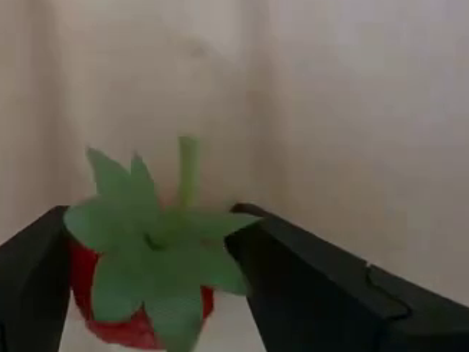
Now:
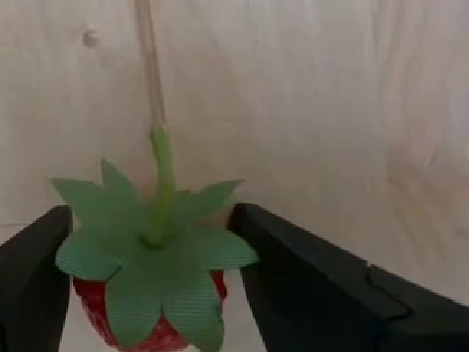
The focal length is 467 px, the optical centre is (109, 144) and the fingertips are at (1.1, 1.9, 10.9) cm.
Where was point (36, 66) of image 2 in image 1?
[141, 75]
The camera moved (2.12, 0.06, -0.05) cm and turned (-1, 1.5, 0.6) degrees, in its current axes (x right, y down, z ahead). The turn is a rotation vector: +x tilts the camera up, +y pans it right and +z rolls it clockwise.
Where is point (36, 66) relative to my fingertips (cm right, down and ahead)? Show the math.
Match in image 1: (141, 75)
Lens distortion: small
With the camera's turn undone = (141, 75) rotated by (1, -1.5, -0.6) degrees = (128, 66)
Shift in x = 128 - 36 = 92 px
Pixels from centre = 128 - 109 = 19 px
Depth = (focal length · move right - pixels from centre · move ahead) / shift = (467 · 2.12 - 19 · (-0.05)) / 92 = (990.04 - (-0.95)) / 92 = 990.99 / 92 = 10.8 cm
Right of the camera = (x - centre x) · depth / focal length = (36 - 109) · 10.8 / 467 = -1.7 cm
Down from the camera = (y - centre y) · depth / focal length = (66 - 144) · 10.8 / 467 = -1.8 cm
Offset = (right, down, depth) - fingertips = (-1.7, -1.8, 10.8) - (1.1, 1.9, 10.9) = (-2.8, -3.7, -0.1) cm
Would the fingertips close on that exact spot? no
